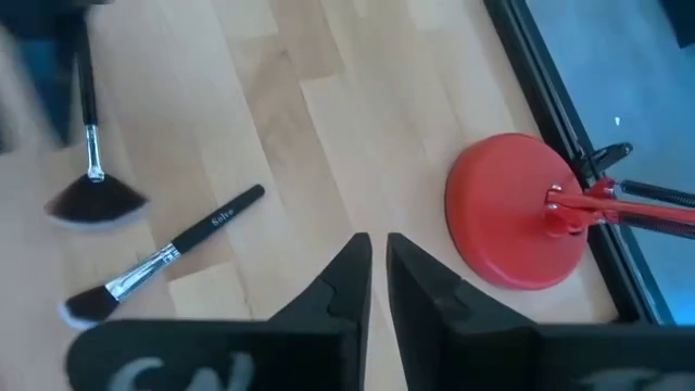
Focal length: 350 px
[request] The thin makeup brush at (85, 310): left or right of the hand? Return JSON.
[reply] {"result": "left"}
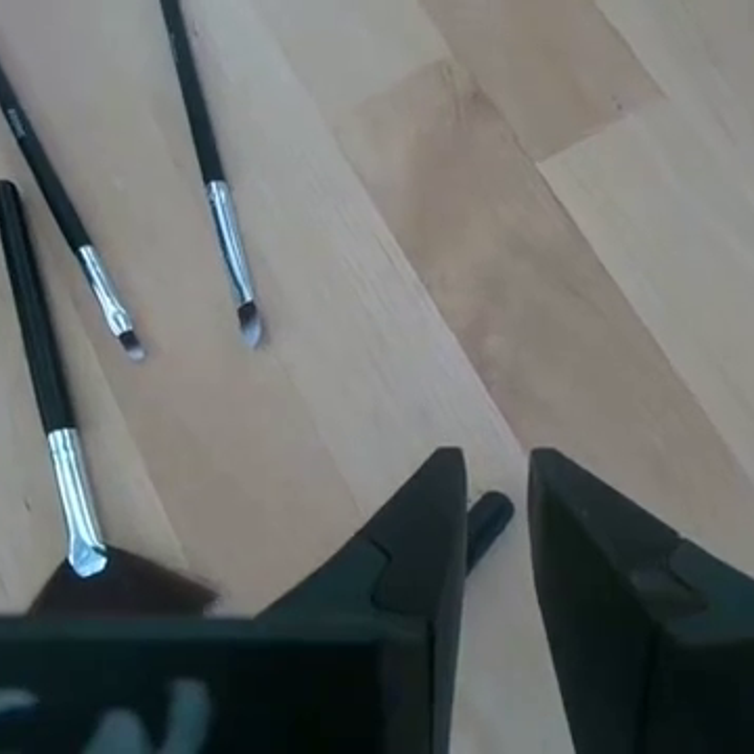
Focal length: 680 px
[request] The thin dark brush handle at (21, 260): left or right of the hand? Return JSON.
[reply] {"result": "left"}
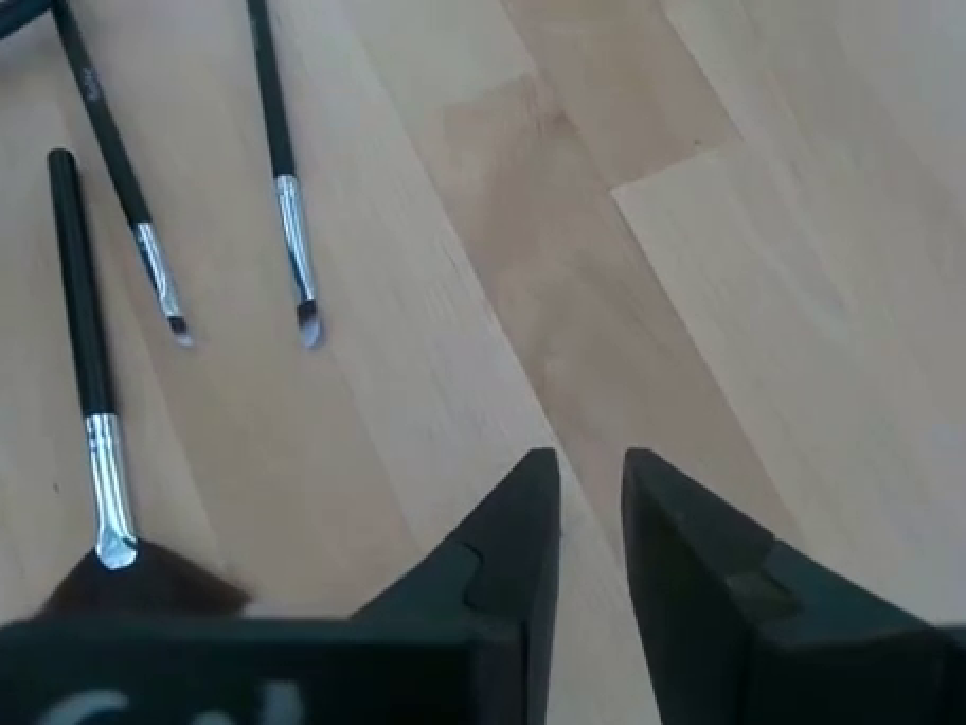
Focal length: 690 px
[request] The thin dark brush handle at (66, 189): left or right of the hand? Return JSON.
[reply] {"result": "left"}
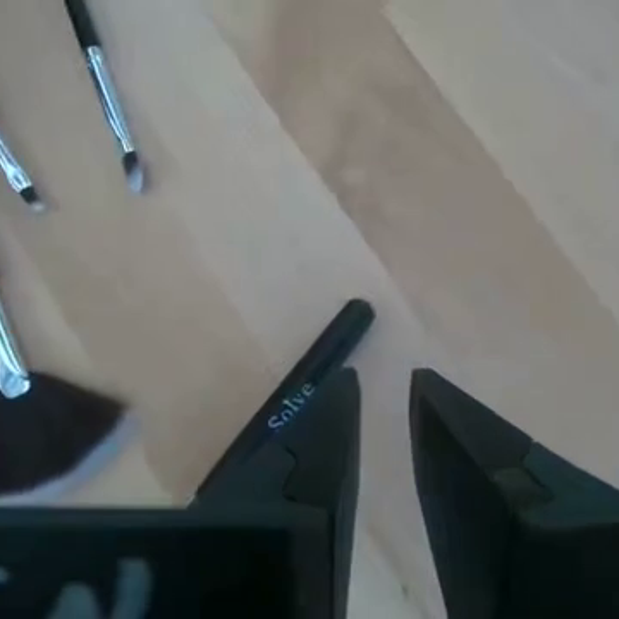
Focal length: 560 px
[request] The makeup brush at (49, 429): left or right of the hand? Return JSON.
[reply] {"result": "left"}
